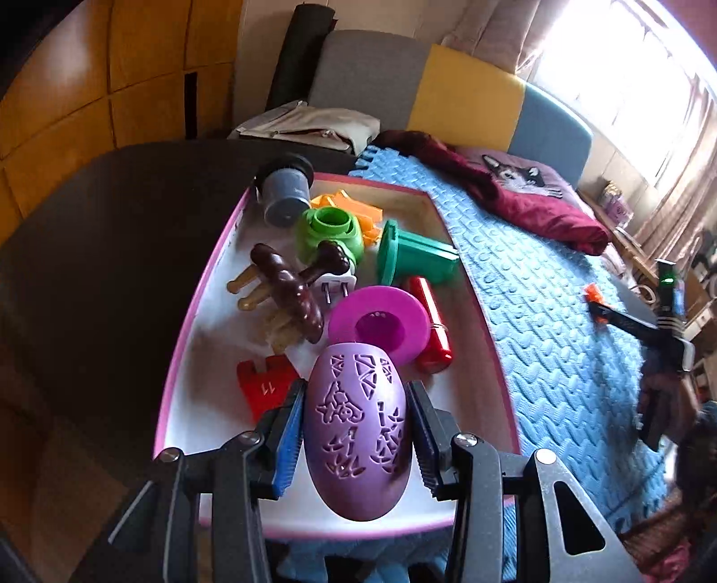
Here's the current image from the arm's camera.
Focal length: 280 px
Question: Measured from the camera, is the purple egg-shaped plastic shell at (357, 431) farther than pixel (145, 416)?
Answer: Nope.

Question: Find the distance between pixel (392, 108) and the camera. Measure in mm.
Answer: About 746 mm.

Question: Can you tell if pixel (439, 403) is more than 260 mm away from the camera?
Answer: Nope.

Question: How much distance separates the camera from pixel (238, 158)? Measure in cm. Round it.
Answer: Roughly 35 cm.

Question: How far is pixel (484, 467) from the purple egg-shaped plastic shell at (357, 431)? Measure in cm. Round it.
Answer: 4 cm

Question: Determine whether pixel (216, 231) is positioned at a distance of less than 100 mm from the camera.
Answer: Nope.

